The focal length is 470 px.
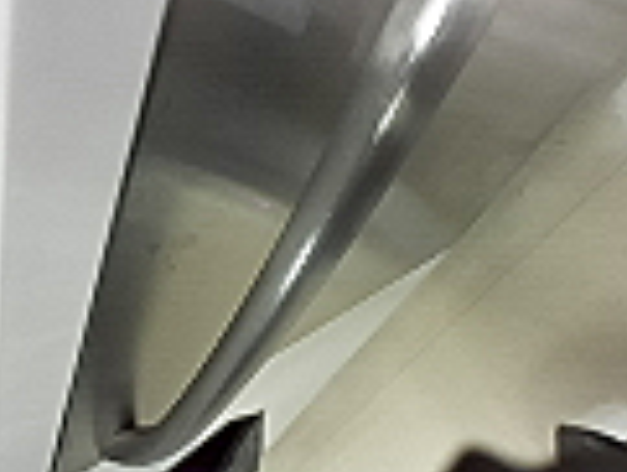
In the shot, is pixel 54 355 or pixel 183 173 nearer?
pixel 183 173

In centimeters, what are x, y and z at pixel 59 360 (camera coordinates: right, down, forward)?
(-11.9, 5.9, 22.7)

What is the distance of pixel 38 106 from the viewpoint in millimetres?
125

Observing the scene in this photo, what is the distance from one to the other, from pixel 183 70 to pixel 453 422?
3.650 ft

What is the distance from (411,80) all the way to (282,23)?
0.051 m

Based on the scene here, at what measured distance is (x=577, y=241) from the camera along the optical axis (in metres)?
0.817

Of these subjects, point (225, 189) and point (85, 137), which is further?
point (225, 189)

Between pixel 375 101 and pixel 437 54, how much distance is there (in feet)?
0.093

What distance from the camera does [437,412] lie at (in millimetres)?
1107

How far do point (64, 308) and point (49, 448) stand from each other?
147 millimetres

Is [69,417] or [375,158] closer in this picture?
[375,158]

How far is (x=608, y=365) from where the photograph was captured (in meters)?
0.824

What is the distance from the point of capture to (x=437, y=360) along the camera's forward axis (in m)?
1.078

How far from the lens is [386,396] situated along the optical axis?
1215mm

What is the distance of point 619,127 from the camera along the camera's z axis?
740 millimetres

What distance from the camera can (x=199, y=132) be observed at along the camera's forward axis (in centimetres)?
18.1

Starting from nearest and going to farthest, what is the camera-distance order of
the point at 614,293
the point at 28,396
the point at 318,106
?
the point at 318,106 < the point at 28,396 < the point at 614,293

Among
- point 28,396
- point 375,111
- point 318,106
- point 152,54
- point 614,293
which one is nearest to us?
point 152,54

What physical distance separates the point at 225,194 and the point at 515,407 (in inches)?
37.70

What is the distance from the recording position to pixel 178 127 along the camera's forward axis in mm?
173

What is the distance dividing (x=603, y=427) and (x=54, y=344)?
92.8 cm

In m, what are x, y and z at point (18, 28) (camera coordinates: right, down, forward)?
(-0.065, -0.046, 0.107)

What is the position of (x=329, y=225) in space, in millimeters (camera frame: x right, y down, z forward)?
(6, -4, 189)
